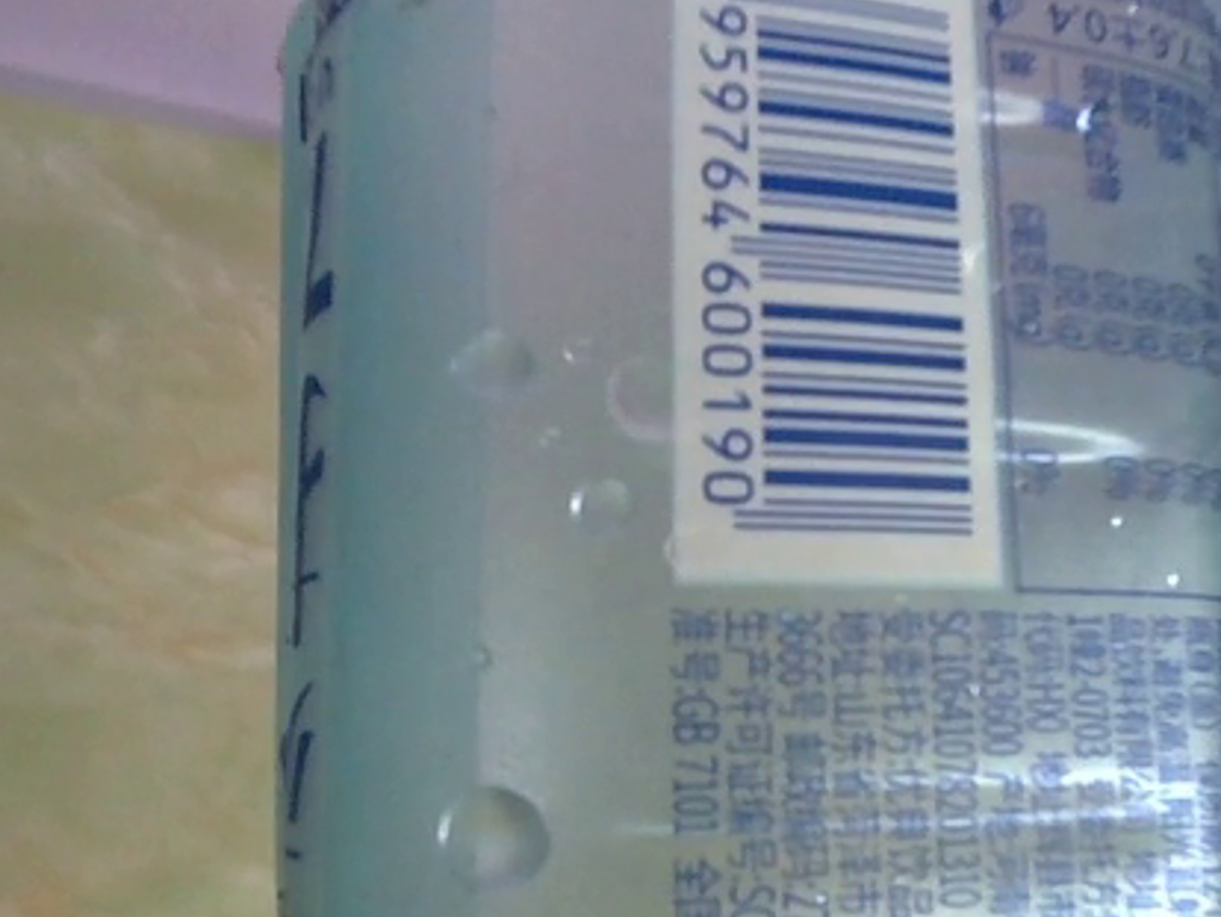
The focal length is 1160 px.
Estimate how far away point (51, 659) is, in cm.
29.3
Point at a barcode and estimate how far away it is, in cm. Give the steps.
Position in the image: (859, 237)
Opposite edges: (719, 241), (981, 247)
Size in pixels = √((981 − 719)² + (247 − 241)²) = 262 px
Physical size ≈ 1.3 cm
Distance = focal length × physical size / size in pixels = 1160 × 1.3 / 262 = 5.8 cm
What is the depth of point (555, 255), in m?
0.051
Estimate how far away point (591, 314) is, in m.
0.051
